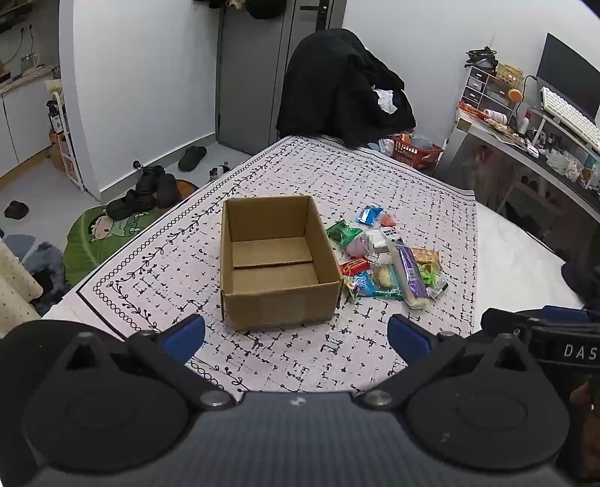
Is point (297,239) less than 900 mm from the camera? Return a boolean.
true
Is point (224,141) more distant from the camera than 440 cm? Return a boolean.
false
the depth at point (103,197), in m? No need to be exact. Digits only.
1.18
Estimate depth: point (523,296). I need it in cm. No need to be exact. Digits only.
48
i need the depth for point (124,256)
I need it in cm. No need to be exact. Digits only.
44
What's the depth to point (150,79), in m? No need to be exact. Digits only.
1.09
